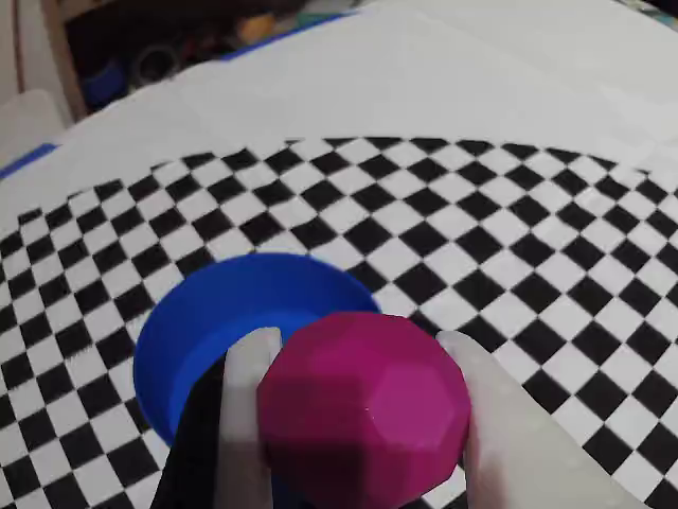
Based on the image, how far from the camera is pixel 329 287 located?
0.834 feet

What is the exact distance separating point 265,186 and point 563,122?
208 millimetres

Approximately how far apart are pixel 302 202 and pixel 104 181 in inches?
5.72

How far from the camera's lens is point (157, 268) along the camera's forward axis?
0.296 meters

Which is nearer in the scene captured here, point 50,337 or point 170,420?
point 170,420

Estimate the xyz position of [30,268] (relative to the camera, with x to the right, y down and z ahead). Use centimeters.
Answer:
(-21.8, 1.1, 29.8)

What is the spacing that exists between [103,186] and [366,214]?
18.1 cm

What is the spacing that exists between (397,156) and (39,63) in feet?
3.011

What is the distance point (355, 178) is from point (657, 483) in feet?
0.785

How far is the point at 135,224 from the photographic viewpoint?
0.321m

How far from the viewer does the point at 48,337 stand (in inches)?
10.34

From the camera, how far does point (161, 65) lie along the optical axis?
1090 mm

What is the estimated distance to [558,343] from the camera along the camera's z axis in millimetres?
260

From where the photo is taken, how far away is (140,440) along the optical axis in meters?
0.226

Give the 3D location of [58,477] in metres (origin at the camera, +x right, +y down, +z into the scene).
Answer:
(-0.149, 0.105, 0.208)

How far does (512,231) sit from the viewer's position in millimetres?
310

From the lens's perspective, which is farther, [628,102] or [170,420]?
[628,102]

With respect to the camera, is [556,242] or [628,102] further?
[628,102]

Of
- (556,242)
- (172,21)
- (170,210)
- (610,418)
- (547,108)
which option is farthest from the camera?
(172,21)

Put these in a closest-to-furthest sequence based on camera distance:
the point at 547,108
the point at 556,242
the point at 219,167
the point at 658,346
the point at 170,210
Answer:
1. the point at 658,346
2. the point at 556,242
3. the point at 170,210
4. the point at 219,167
5. the point at 547,108

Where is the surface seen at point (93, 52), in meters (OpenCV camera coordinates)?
(-0.583, -0.401, 0.977)

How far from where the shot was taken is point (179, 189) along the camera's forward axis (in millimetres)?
341

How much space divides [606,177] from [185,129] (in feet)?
0.942
